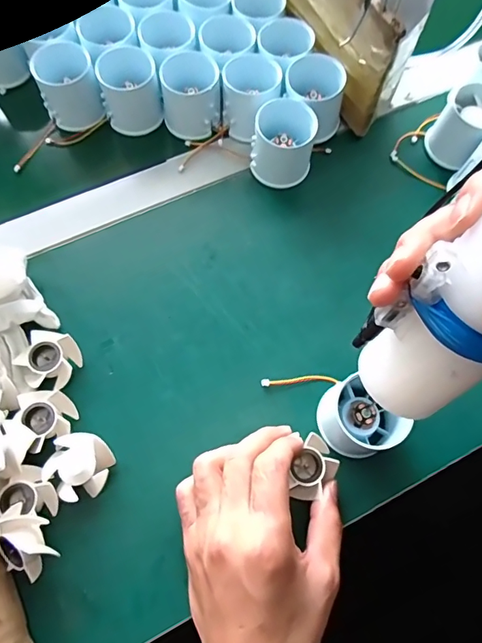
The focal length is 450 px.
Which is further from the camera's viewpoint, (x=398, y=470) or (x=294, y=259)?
(x=294, y=259)

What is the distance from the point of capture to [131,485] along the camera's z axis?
0.315 metres

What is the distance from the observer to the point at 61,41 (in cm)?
39.9

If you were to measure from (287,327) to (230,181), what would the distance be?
153 mm

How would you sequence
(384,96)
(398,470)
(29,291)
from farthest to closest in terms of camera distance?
(384,96)
(29,291)
(398,470)

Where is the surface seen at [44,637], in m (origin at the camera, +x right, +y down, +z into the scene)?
(-0.125, 0.200, 0.284)

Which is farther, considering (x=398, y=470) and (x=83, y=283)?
(x=83, y=283)

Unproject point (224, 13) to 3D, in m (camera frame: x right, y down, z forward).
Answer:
(-0.016, -0.292, 0.424)

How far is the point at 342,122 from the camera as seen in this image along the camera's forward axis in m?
0.428

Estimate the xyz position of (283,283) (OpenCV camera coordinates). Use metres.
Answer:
(0.035, -0.032, 0.370)

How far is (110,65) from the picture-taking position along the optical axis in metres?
0.400

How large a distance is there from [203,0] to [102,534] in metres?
0.472

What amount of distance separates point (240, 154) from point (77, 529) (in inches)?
13.27

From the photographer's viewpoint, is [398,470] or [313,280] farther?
[313,280]

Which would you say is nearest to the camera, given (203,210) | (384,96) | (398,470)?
(398,470)

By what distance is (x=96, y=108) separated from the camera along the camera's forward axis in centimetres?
42.3

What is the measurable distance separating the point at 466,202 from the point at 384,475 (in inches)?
8.31

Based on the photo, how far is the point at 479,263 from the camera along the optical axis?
180 mm

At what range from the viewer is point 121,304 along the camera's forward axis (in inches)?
14.39

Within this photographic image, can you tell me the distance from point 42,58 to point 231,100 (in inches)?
6.70

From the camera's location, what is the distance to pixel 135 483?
0.316m

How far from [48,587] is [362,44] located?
1.533 ft

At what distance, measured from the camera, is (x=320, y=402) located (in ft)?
1.111
